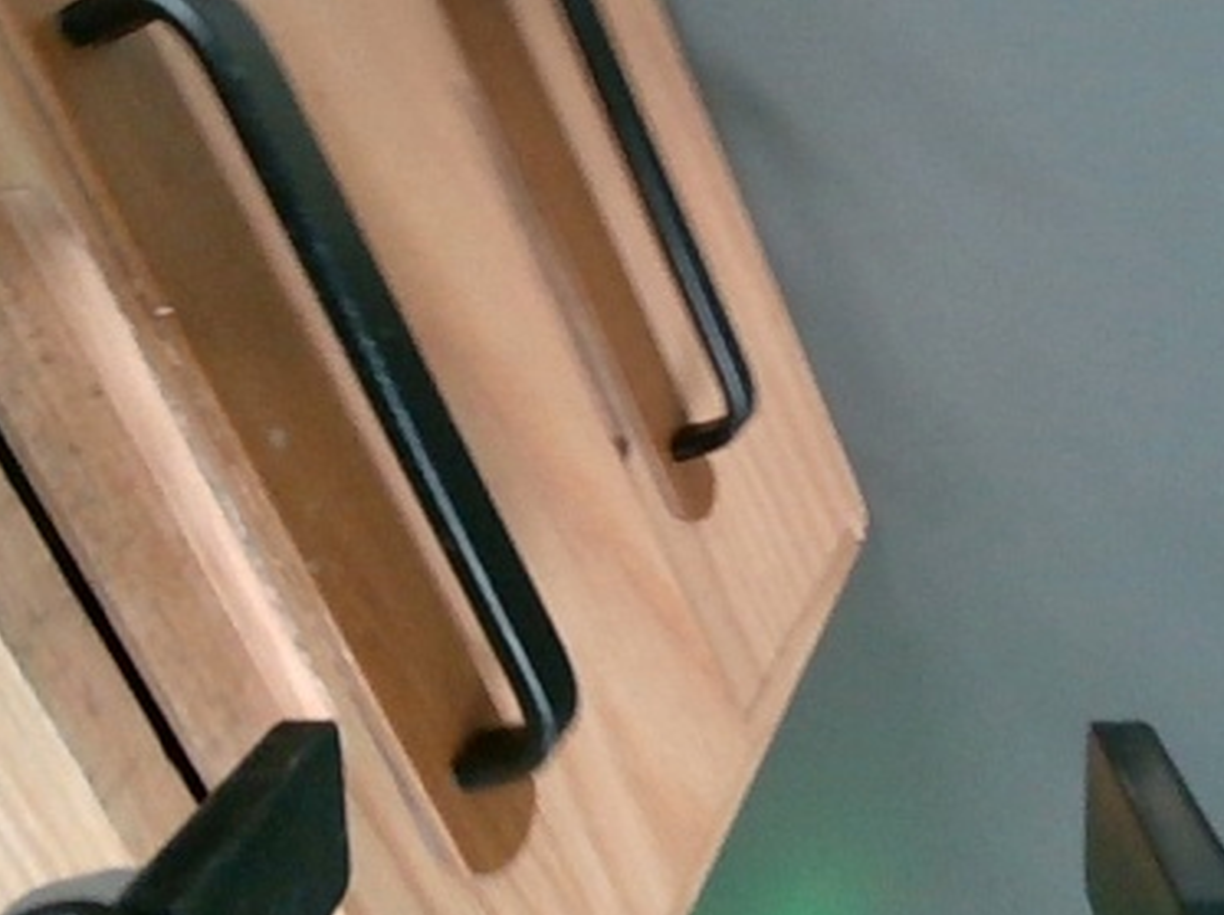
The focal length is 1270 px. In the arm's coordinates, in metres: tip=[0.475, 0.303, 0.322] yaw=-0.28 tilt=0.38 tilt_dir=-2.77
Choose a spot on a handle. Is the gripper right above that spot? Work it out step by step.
Handle: at (214, 24)
Going straight down, the gripper lands at: (1038, 140)
Error right in the picture ≈ -0.114 m
Error up in the picture ≈ 0.077 m
Picture right, in the arm's axes = (cos(yaw), sin(yaw)) = (cos(-0.28), sin(-0.28)) = (0.961, -0.276)
Picture up, in the arm's axes = (-sin(yaw), cos(yaw)) = (0.276, 0.961)
Move = error right × picture right + error up × picture up = -0.114 × (0.961, -0.276) + 0.077 × (0.276, 0.961) = (-0.088, 0.105) m
Goal = tip + move = (0.475, 0.303) + (-0.088, 0.105) = (0.387, 0.408) m
Length of the move = √((-0.088)² + 0.105²) = 0.137 m
Lined up (within 0.02 m)? 0.137 ≥ 0.02, so no
